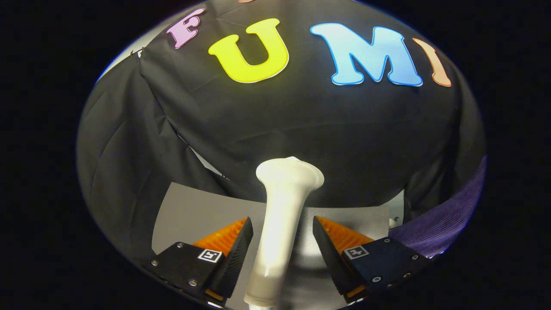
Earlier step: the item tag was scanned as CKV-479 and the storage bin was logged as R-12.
Need the farther of the point at pixel x=281, y=202 and pixel x=224, y=60 from the camera.
pixel x=224, y=60
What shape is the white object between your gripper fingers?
It is a long, rounded shape that flares out at its top end.
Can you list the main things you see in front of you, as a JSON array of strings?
["white object with a flared top", "colorful cut-out letters", "black cloth backdrop", "grey surface", "purple ribbed material", "two gripper fingers"]
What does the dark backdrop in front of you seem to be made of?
It seems to be made of black fabric.
Which is nearer in depth, the black cloth wall at pixel x=301, y=120 or the grey tabletop at pixel x=193, y=215?
grey tabletop
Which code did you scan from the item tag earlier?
The item tag was scanned as CKV-479.
Say the depth of pixel x=173, y=175. I need it in inches. Number only.
27
